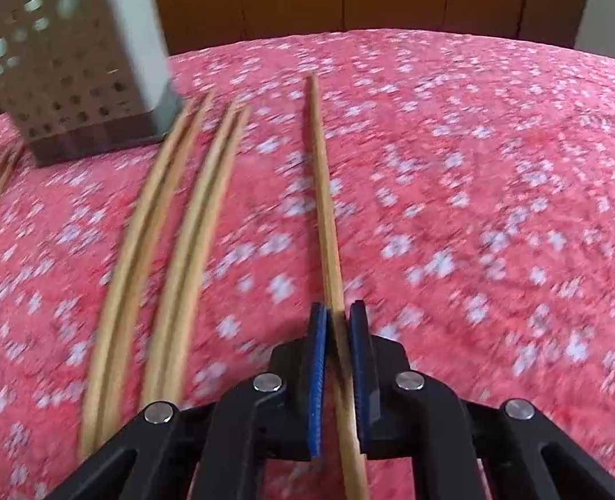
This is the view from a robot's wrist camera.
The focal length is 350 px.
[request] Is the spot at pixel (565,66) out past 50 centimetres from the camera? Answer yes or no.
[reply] no
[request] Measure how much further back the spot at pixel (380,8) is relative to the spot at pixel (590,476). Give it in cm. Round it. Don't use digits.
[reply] one hundred five centimetres
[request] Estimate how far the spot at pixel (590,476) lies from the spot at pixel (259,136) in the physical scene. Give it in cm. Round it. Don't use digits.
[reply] twenty-one centimetres
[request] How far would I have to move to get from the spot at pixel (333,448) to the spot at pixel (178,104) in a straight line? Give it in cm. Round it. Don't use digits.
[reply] twenty-three centimetres
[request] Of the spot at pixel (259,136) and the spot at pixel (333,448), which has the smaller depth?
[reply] the spot at pixel (333,448)
